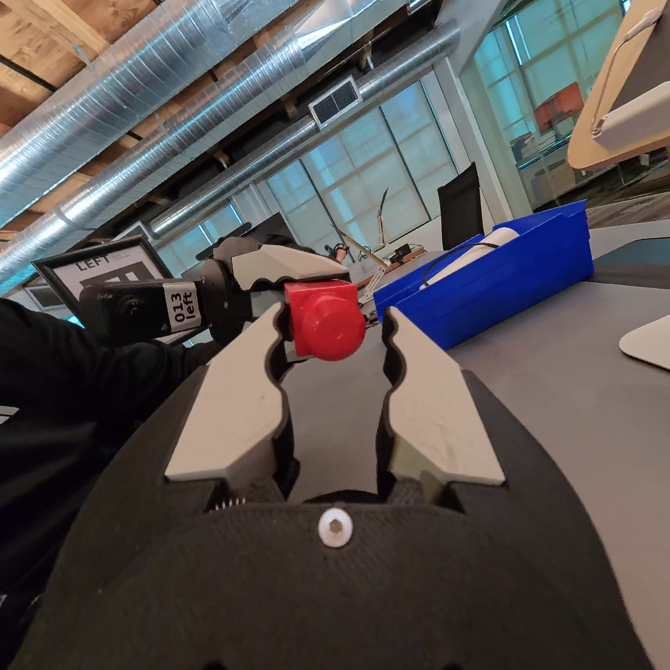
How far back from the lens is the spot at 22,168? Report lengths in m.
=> 2.355 m
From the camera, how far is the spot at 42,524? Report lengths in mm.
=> 260 mm
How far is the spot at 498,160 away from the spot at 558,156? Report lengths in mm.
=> 765 mm
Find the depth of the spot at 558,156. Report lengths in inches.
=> 159.8 in
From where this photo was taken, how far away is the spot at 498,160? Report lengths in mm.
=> 4359 mm
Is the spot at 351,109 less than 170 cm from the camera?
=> No
